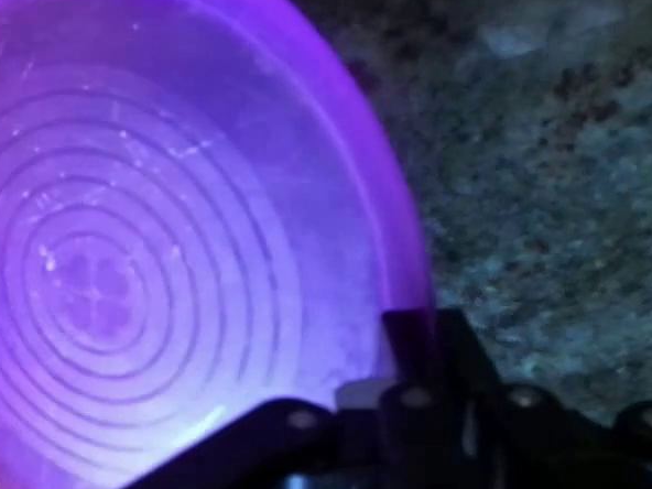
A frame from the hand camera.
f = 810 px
Looking through the camera, the point at (587, 302) is about 8.5 in away.
Taking depth into account, the plate at (100, 291) and the point at (587, 302) are 4.9 in apart.
The estimated distance from the point at (113, 301) to the point at (17, 181) is 1.5 in.
